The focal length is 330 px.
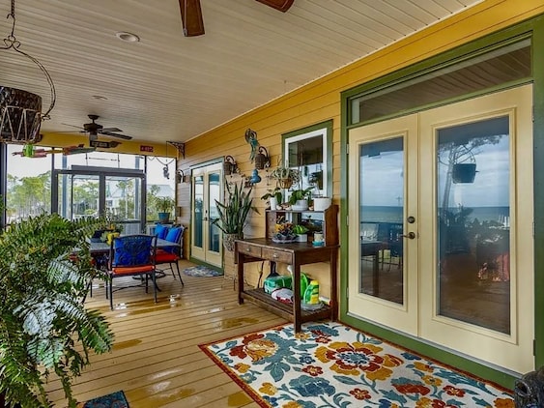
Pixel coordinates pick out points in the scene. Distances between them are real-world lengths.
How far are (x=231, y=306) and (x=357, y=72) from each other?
122 inches

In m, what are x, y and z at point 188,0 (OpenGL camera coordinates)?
(-0.45, 1.11, -1.80)

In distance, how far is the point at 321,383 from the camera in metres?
2.35

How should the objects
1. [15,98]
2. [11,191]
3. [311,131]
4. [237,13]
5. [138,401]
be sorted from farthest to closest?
1. [11,191]
2. [311,131]
3. [237,13]
4. [138,401]
5. [15,98]

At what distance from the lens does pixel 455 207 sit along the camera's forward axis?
8.68 ft

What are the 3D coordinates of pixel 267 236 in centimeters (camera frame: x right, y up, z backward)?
(-6, -44, -447)

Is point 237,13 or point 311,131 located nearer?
point 237,13

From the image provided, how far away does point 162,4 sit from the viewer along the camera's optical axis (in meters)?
2.42

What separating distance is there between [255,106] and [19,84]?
9.94ft

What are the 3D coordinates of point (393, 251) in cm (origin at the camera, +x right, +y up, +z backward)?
(116, -45, -311)

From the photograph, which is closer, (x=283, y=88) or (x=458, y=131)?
(x=458, y=131)

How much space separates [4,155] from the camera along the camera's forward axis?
6.12 meters

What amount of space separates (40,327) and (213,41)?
8.60 feet

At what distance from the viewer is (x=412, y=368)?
8.41ft

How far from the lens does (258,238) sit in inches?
183

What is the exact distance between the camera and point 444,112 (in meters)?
2.66

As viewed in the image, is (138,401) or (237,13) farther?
(237,13)

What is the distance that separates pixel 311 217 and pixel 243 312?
1.41m

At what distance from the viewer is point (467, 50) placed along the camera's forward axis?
2533 millimetres

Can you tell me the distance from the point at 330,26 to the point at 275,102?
193cm

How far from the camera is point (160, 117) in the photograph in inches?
223

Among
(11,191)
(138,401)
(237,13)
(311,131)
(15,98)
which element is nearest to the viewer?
(15,98)

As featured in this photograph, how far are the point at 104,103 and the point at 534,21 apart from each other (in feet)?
16.5
